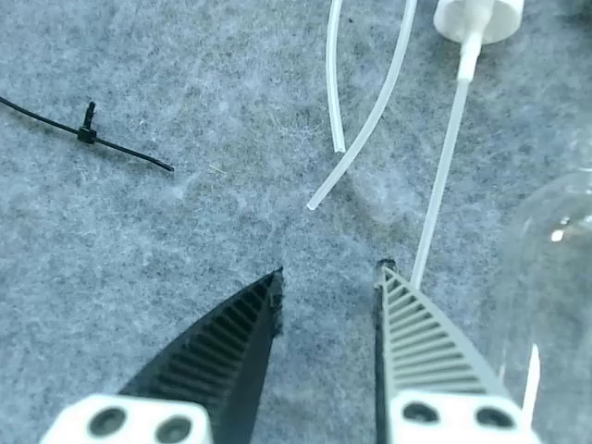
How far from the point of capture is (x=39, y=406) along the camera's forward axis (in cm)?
14.8

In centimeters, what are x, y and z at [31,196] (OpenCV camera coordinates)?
(-9.6, -0.9, 15.2)

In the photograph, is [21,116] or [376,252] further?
[21,116]

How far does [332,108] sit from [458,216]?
0.169ft

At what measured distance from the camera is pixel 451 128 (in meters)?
0.128

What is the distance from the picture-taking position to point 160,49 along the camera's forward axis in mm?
146

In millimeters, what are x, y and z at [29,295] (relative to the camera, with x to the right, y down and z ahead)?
(-96, 27, 150)

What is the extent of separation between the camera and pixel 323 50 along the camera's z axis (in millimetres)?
136

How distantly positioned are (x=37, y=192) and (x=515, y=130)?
162 millimetres

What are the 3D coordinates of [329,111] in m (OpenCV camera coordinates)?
(0.011, -0.035, 0.134)

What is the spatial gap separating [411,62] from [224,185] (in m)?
0.071

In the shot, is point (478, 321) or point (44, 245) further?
point (44, 245)

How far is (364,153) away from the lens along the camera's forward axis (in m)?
0.132

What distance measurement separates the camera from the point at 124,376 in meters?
0.143

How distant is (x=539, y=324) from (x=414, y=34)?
9.5 cm

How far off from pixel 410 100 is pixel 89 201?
11.4cm

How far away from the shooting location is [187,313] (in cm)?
14.0

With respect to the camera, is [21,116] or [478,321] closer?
[478,321]

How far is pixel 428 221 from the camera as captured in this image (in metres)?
0.128

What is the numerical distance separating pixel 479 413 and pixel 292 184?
0.085 m

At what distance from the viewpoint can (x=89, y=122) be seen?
0.146 m
